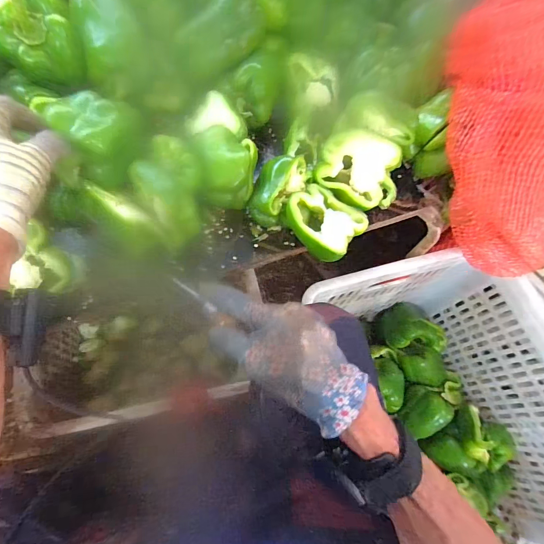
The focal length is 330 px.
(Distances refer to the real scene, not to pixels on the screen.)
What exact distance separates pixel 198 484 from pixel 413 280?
50.5cm

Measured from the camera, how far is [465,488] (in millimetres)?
622

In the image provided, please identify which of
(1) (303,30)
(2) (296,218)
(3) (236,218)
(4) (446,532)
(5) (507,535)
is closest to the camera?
(4) (446,532)

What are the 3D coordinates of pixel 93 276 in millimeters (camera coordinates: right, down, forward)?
(-361, 11, 629)

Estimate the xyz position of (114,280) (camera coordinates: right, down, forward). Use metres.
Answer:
(-0.324, 0.019, 0.643)

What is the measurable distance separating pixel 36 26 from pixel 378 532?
24.80 inches

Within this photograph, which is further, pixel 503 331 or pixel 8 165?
pixel 503 331

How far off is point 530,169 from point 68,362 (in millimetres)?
696

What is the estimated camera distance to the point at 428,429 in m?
0.643

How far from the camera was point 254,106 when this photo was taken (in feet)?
1.595

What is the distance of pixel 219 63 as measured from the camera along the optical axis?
0.459 metres

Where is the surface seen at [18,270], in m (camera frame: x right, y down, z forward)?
(-0.275, -0.001, 0.330)

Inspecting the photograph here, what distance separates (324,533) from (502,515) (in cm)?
57.8

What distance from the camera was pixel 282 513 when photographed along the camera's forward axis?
34.5 centimetres

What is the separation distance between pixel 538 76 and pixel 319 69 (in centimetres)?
25.7

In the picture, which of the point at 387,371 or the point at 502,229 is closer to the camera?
the point at 502,229

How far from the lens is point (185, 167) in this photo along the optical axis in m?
0.401

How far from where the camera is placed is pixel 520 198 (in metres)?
0.432

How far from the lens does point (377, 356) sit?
72.5cm

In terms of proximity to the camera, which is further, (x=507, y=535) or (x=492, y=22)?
(x=507, y=535)

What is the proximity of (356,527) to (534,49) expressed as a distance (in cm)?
52.3

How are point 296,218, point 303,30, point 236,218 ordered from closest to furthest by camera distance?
point 296,218
point 236,218
point 303,30

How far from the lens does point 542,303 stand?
0.569 metres
